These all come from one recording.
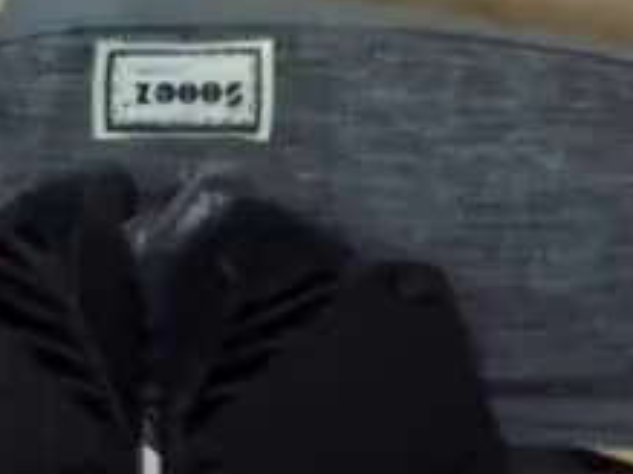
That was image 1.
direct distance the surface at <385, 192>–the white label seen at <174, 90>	4.7 centimetres
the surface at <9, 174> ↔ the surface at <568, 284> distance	11.0 centimetres
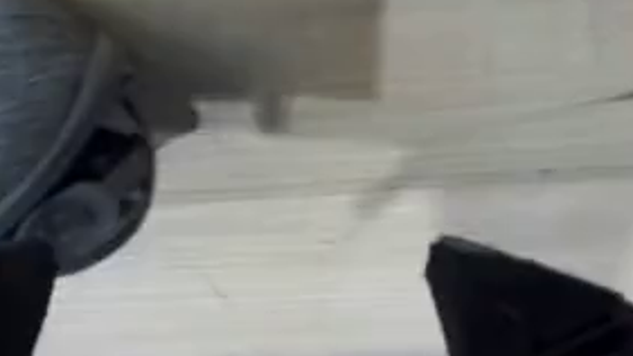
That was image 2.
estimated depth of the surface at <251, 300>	33.9 centimetres
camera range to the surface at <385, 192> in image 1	21.7 centimetres
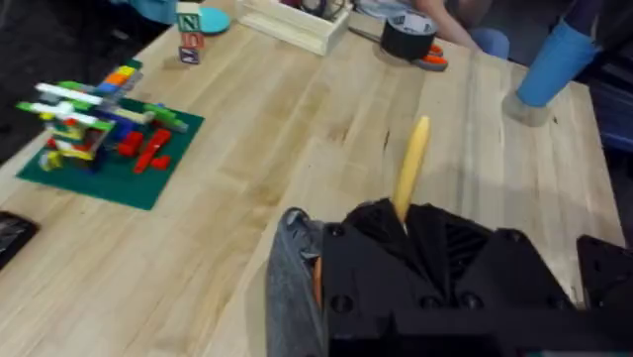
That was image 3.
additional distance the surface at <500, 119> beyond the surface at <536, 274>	46.5 centimetres
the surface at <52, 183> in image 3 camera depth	41.4 centimetres
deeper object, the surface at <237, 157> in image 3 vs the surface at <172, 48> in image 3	the surface at <172, 48> in image 3
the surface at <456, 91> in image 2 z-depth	29.3 centimetres
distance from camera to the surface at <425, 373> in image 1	13.3 centimetres
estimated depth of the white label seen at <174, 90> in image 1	21.5 centimetres
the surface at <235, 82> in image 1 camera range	21.4 centimetres
